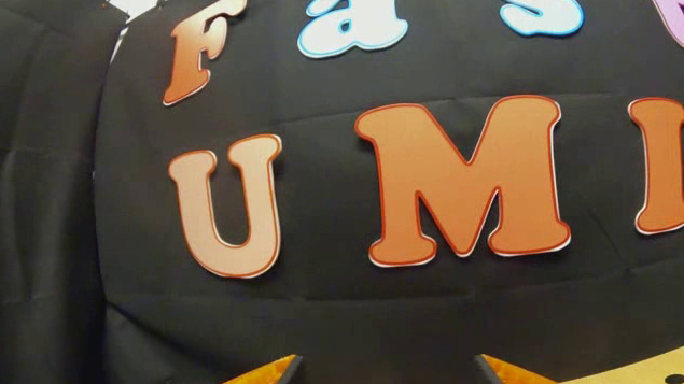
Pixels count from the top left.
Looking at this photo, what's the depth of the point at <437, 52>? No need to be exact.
approximately 58 cm
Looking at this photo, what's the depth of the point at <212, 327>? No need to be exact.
approximately 74 cm
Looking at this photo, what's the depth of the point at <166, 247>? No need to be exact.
approximately 78 cm
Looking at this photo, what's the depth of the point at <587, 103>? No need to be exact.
approximately 48 cm
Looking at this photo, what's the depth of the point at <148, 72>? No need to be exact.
approximately 86 cm
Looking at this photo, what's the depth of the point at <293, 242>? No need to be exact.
approximately 67 cm
